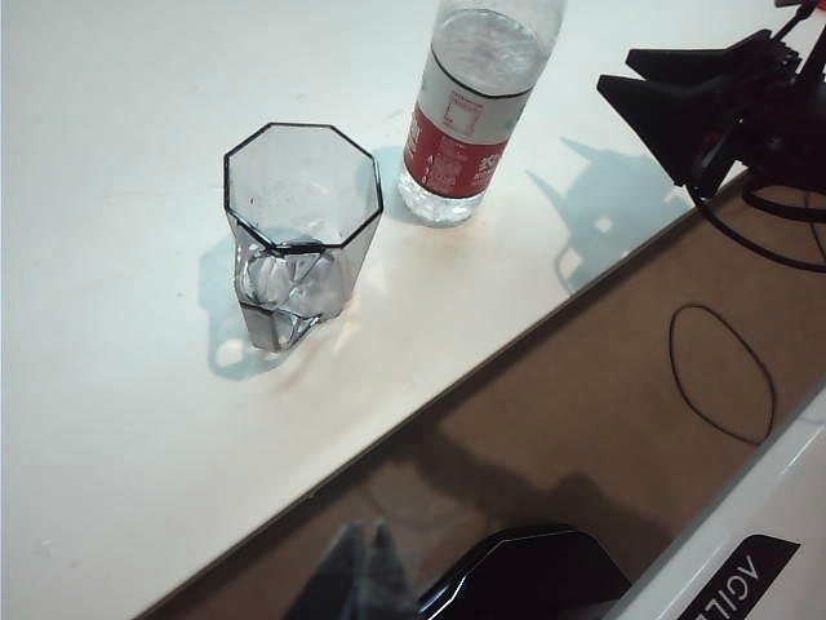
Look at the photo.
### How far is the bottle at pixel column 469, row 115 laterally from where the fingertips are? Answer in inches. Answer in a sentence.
The lateral move that lines the hand up with the bottle at pixel column 469, row 115 is 1.3 in to the right.

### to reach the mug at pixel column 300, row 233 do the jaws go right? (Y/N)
N.

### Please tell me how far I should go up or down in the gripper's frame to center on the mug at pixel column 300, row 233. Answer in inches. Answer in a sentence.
The up/down offset of the mug at pixel column 300, row 233 from the tool axis, in the gripper's frame, is 2.7 in down.

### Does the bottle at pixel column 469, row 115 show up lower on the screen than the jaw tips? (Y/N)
N.

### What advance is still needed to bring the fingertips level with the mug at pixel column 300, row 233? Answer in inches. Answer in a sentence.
Counting only the direction the gripper points, the mug at pixel column 300, row 233 is ahead of the jaw tips by 12.2 in.

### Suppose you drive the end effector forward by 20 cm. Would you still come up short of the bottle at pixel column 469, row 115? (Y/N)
Y.

